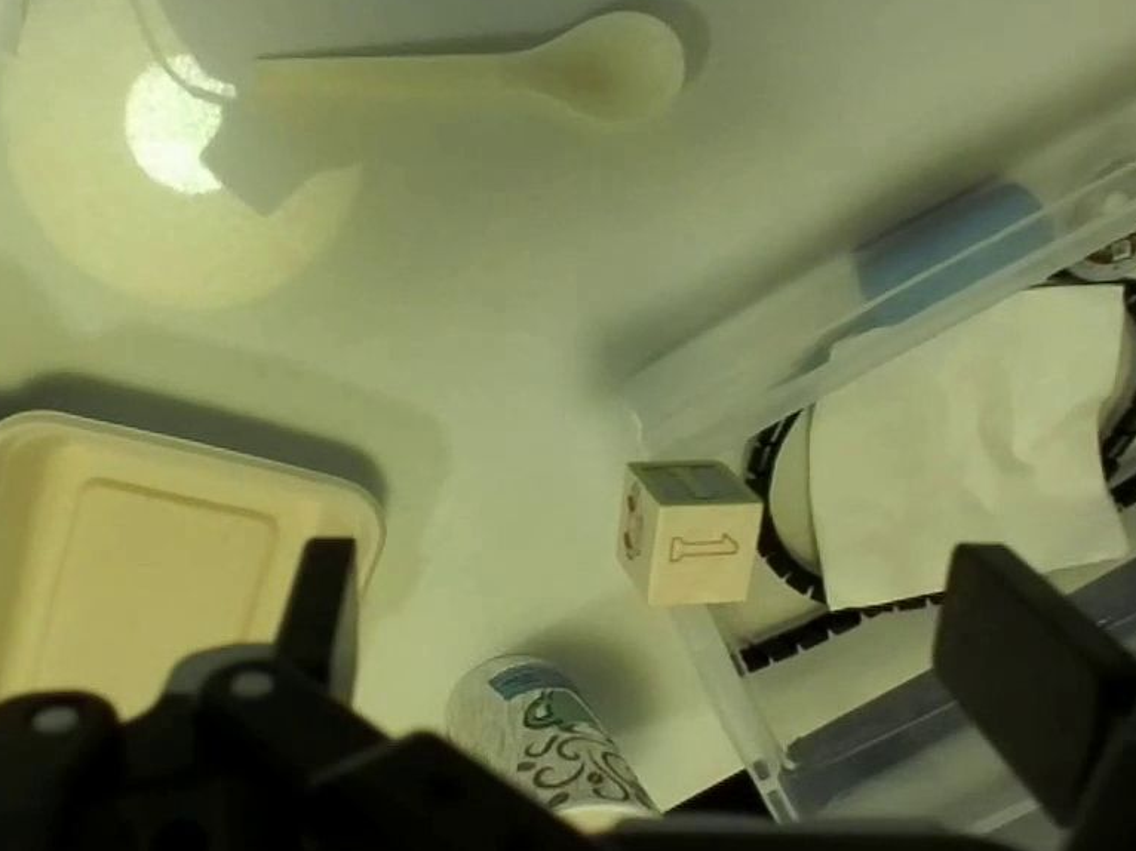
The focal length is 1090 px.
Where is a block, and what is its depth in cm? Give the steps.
Location: (688, 506)
Edges: (690, 461), (690, 604)
Size in pixels = 604 - 461 = 143 px
Actual size ~ 4.0 cm
Distance = focal length * actual size / size in pixels = 1090 * 4.0 / 143 = 30.5 cm
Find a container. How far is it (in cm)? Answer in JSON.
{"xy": [22, 558], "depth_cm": 41.1}
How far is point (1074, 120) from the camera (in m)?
0.41
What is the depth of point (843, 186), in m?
0.40
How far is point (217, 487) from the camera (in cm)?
41.3
